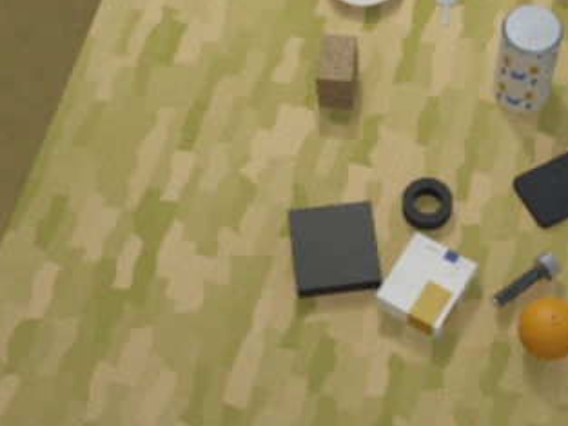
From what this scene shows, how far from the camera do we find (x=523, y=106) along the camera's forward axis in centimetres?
129.7

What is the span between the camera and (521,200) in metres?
1.263

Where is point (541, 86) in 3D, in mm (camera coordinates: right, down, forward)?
(286, -141, 1268)

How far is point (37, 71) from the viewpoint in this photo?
7.923ft

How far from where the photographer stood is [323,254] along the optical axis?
1230mm

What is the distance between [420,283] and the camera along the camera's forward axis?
1.197m

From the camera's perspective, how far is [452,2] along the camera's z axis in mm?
1388

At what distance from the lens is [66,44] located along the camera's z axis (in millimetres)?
2440

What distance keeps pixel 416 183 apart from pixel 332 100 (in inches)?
5.63

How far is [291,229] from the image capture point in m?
1.246

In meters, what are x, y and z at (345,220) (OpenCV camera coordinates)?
(0.067, 0.008, 1.246)

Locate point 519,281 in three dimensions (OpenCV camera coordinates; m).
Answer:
(0.249, 0.072, 1.199)

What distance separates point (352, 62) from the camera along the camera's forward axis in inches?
50.90
